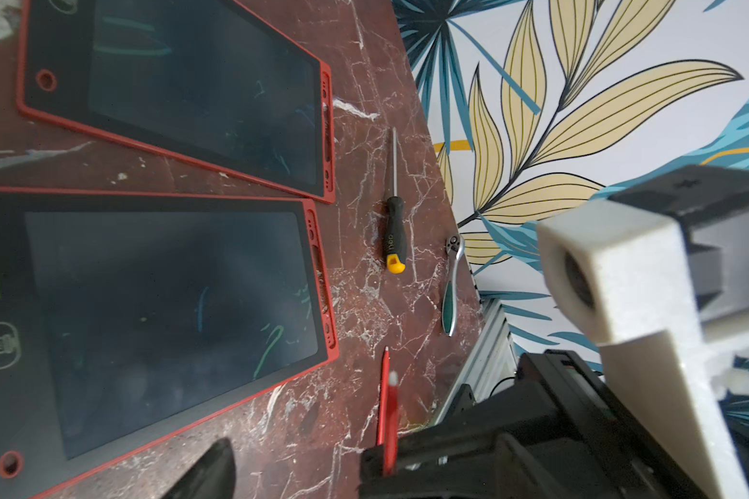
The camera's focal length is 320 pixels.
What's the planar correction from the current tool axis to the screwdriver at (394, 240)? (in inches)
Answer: 1.4 in right, then 2.2 in down
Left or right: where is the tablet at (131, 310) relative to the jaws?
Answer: left
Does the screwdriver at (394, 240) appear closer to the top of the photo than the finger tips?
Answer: yes
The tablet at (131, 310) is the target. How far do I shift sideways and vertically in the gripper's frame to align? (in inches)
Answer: 5.4 in left, then 0.8 in down
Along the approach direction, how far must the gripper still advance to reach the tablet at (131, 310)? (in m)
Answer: approximately 0.098 m
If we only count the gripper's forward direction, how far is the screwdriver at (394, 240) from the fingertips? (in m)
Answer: approximately 0.284 m
